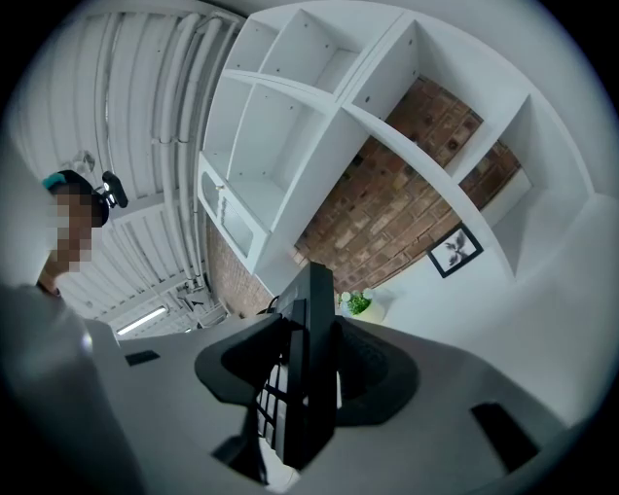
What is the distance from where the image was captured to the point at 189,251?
1.948 metres

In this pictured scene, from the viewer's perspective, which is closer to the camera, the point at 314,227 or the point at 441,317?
the point at 441,317

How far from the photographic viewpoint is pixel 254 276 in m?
1.473

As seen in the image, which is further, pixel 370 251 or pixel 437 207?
pixel 370 251

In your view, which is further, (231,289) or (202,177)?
(231,289)

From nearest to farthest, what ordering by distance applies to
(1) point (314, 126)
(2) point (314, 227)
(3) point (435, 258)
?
(3) point (435, 258) → (1) point (314, 126) → (2) point (314, 227)

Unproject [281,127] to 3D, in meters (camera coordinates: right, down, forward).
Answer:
(-0.121, -0.513, 0.519)

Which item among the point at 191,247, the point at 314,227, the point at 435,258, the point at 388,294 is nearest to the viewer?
the point at 435,258

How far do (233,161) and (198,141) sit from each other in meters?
1.041

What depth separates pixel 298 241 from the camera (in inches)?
35.29

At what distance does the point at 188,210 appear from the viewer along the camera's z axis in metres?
1.440

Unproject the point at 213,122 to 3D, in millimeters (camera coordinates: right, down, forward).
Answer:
(-485, -628, 520)

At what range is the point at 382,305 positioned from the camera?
0.553 m

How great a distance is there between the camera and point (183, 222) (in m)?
1.528

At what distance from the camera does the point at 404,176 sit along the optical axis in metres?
0.461

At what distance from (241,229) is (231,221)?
0.306 feet

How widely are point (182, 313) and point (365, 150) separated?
5.541 meters

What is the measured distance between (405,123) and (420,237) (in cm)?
43.9

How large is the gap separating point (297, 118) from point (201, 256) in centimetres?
267.6

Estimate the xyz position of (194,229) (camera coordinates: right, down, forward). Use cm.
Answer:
(-162.7, -25.4, 175.8)

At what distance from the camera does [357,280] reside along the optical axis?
0.756m

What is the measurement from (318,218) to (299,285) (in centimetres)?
65.7

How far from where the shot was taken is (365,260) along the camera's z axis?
689 mm
